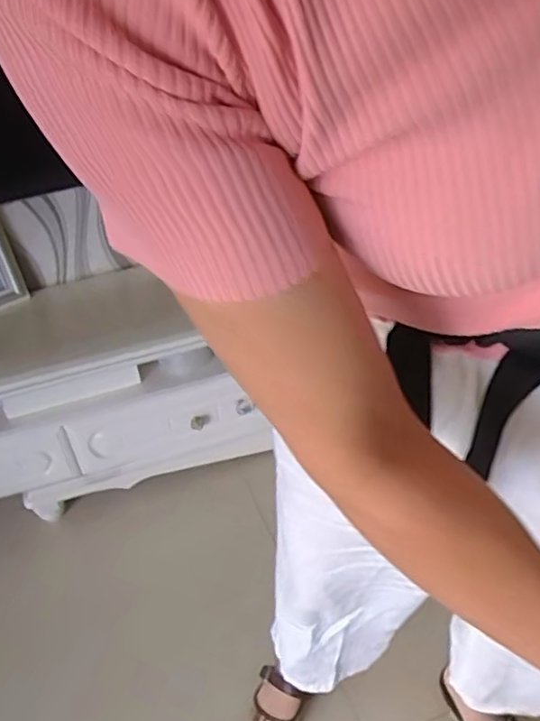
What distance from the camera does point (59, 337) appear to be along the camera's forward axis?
1.41 metres

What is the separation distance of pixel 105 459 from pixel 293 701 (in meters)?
0.67

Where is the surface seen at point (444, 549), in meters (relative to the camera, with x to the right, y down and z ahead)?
(0.093, 0.102, 0.317)

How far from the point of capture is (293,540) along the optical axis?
2.240 ft

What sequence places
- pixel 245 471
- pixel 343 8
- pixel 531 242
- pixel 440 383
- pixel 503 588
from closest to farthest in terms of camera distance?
pixel 343 8, pixel 531 242, pixel 503 588, pixel 440 383, pixel 245 471

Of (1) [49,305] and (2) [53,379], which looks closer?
(2) [53,379]

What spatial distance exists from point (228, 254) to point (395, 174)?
0.07m

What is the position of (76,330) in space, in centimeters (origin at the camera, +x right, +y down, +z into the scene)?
(-47.8, -7.1, 144.0)

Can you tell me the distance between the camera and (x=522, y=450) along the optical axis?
1.541 ft

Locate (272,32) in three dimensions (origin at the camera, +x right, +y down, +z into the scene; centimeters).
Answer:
(0.0, -9.7, 18.4)

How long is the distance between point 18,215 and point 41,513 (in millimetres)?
686

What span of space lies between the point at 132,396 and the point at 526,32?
1187 millimetres

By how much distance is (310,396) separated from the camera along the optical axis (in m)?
0.27

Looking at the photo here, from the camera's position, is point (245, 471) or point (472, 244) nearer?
point (472, 244)

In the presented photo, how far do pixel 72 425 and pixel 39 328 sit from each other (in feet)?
0.91

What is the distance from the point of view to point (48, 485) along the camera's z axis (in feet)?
4.29

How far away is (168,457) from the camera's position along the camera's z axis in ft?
4.64

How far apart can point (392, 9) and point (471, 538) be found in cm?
25.4

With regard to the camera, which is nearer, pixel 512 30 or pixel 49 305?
pixel 512 30

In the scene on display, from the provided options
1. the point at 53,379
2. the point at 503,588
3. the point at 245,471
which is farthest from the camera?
the point at 245,471

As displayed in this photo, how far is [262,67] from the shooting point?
19.2cm

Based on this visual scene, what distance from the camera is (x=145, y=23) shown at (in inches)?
7.10

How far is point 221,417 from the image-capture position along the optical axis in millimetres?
1401
